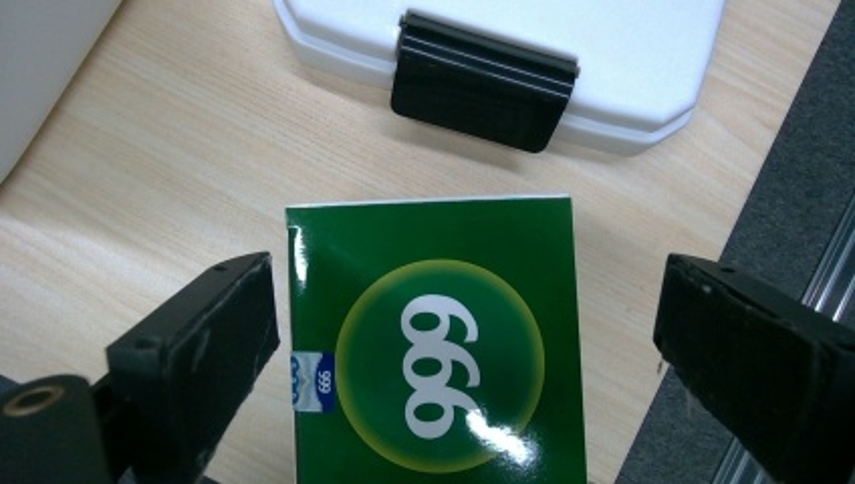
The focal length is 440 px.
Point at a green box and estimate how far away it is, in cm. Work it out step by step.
Location: (438, 374)
Edge pixels: (293, 348), (578, 338)
Span in the image = √((578 − 293)² + (348 − 338)²) = 285 px
Real span ≈ 7.4 cm
Depth = focal length × real span ÷ span in the image = 440 × 7.4 ÷ 285 = 11.4 cm
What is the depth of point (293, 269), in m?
0.113
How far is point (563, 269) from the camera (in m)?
0.117
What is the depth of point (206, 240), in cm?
18.6
